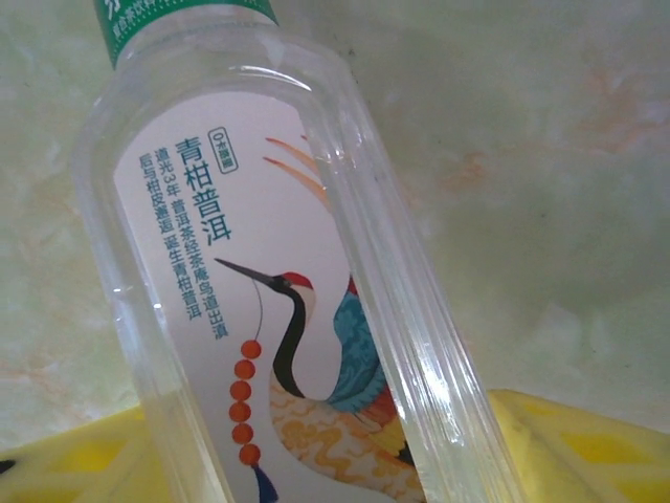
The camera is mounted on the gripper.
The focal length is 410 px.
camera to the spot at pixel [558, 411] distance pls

~76 mm

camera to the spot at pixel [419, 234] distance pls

~130 mm

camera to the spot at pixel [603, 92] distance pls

~128 mm

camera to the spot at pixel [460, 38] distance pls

~132 mm

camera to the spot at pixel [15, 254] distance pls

~140 mm

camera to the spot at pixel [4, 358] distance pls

~138 mm

